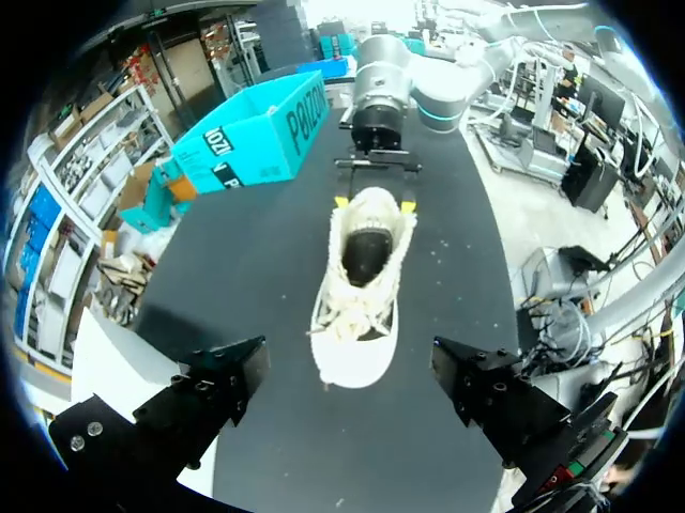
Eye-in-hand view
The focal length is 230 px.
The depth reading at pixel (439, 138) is 18.8 inches.
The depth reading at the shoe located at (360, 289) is 8.1 inches.
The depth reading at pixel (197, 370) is 2.3 inches.
